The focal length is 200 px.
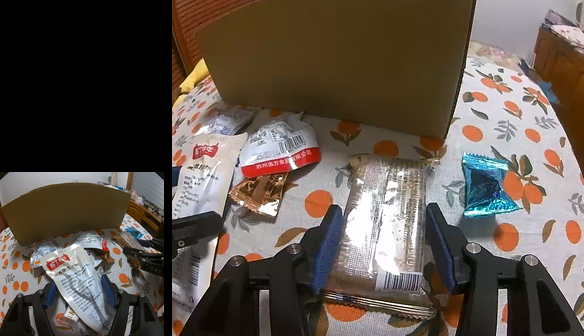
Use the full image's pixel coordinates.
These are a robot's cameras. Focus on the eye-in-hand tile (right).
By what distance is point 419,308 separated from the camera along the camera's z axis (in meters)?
0.09

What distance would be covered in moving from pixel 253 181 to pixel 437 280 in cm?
13.3

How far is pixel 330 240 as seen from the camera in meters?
0.09

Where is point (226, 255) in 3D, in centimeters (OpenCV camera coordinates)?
(-10.6, 6.3, 10.5)

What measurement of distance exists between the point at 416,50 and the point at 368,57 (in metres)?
0.03

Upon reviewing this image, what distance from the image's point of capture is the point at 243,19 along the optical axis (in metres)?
0.11

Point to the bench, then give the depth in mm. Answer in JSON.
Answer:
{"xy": [521, 124], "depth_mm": 173}

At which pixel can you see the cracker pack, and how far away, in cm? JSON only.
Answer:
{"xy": [389, 219], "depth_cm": 10.5}

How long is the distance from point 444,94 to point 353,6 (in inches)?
3.23

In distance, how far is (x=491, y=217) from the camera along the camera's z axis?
0.12 m

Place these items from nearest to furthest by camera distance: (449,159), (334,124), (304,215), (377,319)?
(377,319) < (304,215) < (449,159) < (334,124)

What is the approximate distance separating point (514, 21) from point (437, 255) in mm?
2177

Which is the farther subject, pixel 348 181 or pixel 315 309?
pixel 348 181

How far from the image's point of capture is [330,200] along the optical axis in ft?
0.44

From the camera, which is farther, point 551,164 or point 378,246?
point 551,164

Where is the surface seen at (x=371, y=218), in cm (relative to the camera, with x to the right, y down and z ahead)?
(-0.3, 2.7, 10.5)

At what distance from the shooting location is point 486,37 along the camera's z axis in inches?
57.78

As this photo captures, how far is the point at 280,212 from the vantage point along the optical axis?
0.417 feet

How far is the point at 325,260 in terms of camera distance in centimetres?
7.9
